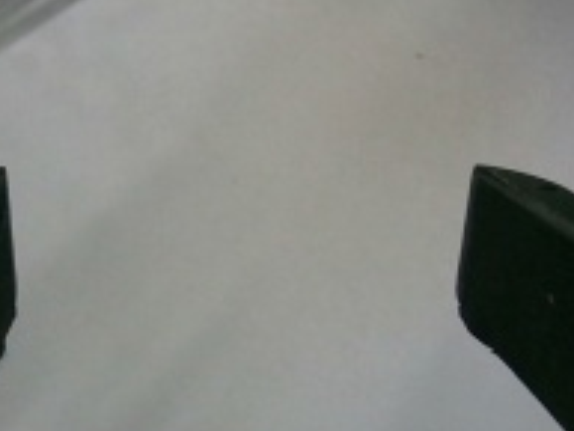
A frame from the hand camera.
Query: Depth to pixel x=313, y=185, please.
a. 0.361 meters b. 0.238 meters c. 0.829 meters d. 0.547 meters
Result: b
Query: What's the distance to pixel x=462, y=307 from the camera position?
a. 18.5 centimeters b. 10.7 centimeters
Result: b
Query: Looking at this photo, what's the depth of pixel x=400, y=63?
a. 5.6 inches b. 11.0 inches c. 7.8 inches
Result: b
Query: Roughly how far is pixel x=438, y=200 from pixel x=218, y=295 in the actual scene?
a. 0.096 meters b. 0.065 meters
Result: a
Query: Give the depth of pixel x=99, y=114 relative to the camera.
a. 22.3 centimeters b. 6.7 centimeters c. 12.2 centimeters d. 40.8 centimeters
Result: a
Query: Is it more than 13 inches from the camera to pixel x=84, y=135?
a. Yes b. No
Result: b
